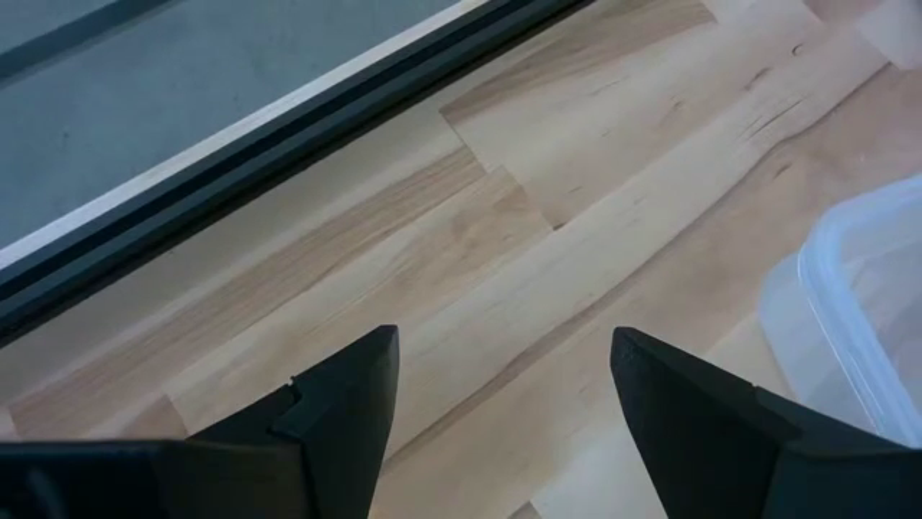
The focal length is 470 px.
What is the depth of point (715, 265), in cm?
27.7
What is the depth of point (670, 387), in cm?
8.1
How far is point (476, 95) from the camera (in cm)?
31.4
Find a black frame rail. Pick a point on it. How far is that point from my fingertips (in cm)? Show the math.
Where the fingertips would meet: at (508, 347), depth ≈ 11.0 cm
Black frame rail: at (117, 242), depth ≈ 24.2 cm
Forward = object depth − fingertip depth = 24.2 − 11.0 = 13.2 cm
Right of the fingertips ≈ -19.2 cm
Down from the fingertips ≈ -3.1 cm
Distance = √(forward² + right² + down²) = √(13.2² + (-19.2)² + (-3.1)²) = 23.5 cm
